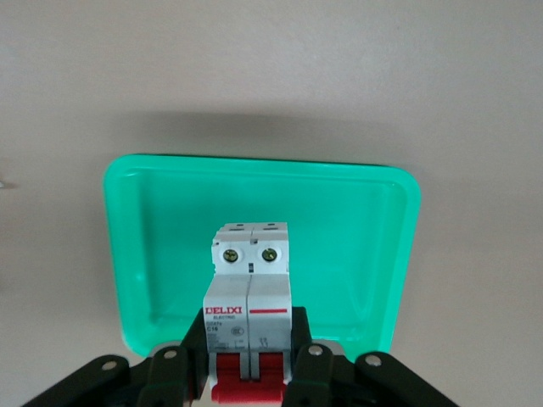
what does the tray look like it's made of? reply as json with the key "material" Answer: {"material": "plastic"}
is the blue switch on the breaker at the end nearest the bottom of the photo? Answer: the switch near the bottom of the photo is actually red, not blue.
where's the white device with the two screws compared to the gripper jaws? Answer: it's between the two black gripper jaws.
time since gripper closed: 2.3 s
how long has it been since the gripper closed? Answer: it's been 2.3 s since the gripper closed.
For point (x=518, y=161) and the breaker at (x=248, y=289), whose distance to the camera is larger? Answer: point (x=518, y=161)
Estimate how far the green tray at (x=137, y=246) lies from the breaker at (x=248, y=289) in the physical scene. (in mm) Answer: 285
